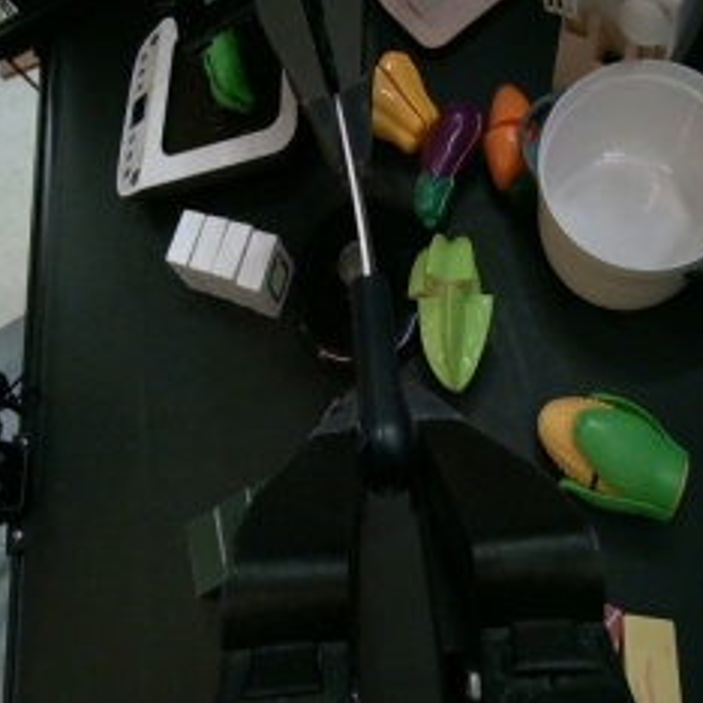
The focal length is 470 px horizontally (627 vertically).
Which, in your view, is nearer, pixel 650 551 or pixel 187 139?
pixel 650 551

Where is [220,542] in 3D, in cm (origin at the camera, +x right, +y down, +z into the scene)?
(-8.3, 9.1, 30.1)

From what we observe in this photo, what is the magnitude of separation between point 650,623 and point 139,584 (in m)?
0.332

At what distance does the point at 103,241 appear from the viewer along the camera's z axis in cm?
46.5

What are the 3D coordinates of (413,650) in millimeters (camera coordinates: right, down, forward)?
(38, 137, 286)

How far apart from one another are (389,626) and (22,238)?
5.766 ft

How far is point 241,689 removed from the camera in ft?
0.219

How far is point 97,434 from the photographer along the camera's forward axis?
0.395 m

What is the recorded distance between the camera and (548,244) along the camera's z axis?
319 millimetres

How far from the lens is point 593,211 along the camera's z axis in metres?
0.330

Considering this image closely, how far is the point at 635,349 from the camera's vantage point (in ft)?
1.014

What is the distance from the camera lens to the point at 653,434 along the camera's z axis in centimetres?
26.5

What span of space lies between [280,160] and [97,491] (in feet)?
0.840

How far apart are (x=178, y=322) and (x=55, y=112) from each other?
308 mm

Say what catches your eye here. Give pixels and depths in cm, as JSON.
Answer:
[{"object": "white bowl", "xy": [644, 181], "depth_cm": 32.6}, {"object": "white tray", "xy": [202, 109], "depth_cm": 44.5}]

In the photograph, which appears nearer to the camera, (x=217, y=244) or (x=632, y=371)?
(x=632, y=371)

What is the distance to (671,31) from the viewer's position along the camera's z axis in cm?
28.8

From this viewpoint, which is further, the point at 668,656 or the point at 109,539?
the point at 109,539
